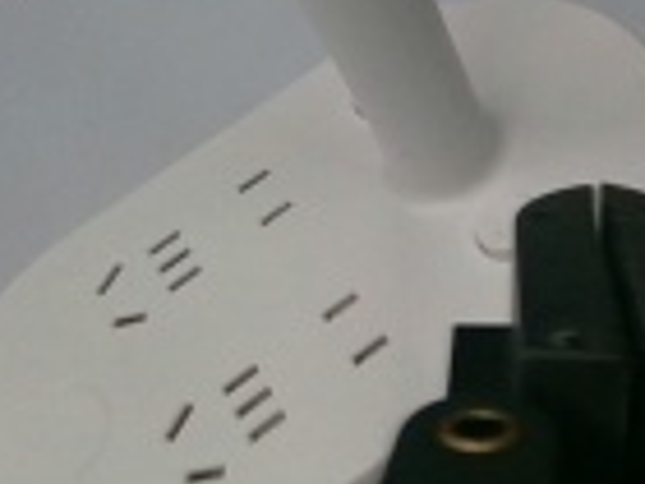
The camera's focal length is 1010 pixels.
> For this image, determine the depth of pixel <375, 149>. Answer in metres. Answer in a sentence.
Measured from the camera, pixel <375, 149> is 0.226 m away.
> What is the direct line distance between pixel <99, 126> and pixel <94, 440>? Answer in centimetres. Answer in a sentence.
The direct distance between pixel <99, 126> and pixel <94, 440> works out to 13.3 cm.
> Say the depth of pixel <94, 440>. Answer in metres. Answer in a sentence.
The camera is separated from pixel <94, 440> by 0.213 m.
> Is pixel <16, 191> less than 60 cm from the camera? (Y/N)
Y
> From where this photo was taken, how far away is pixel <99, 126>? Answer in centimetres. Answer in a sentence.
Pixel <99, 126> lies at roughly 32.1 cm from the camera.
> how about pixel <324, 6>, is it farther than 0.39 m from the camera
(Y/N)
N
